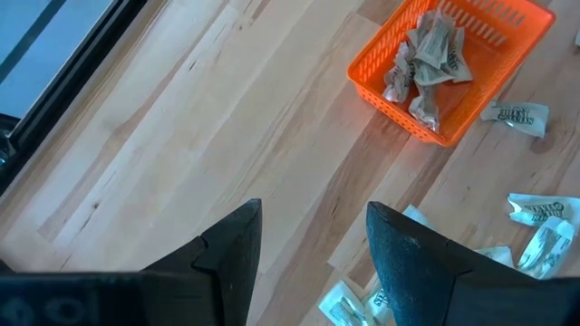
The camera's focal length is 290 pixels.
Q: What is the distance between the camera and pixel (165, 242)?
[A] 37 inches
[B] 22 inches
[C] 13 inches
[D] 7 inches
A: [C]
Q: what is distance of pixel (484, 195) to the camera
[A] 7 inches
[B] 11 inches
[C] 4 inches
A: [B]
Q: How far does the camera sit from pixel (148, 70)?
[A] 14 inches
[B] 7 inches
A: [A]
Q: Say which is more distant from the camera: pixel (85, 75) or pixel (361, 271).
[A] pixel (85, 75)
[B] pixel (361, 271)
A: [A]
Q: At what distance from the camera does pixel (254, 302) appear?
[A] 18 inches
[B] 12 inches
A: [B]
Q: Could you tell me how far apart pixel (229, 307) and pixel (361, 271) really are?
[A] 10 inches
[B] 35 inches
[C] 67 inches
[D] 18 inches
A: [A]
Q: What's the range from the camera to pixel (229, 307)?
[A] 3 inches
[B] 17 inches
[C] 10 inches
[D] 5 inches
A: [A]
